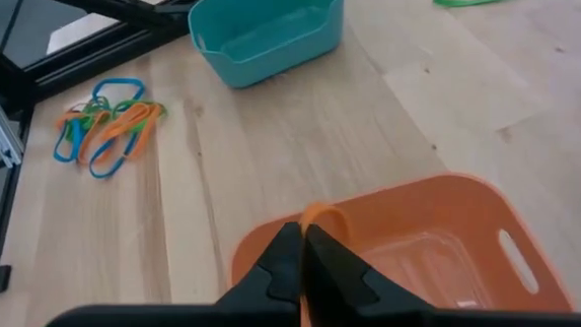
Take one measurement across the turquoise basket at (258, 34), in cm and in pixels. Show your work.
Physical span ≈ 14.8 cm
Edge pixels: (194, 41), (339, 41)
Span in the image = 339 - 194 = 145 px
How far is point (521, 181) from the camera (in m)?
0.226
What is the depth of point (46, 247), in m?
0.321
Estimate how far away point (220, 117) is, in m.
0.344
